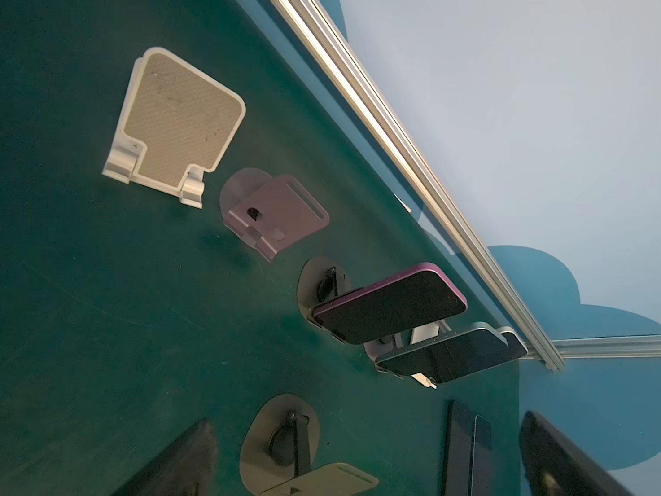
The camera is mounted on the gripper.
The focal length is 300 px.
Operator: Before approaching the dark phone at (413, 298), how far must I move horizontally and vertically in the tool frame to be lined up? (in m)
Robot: 0.044 metres right; 0.064 metres down
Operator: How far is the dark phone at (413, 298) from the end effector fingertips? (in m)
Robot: 0.180 metres
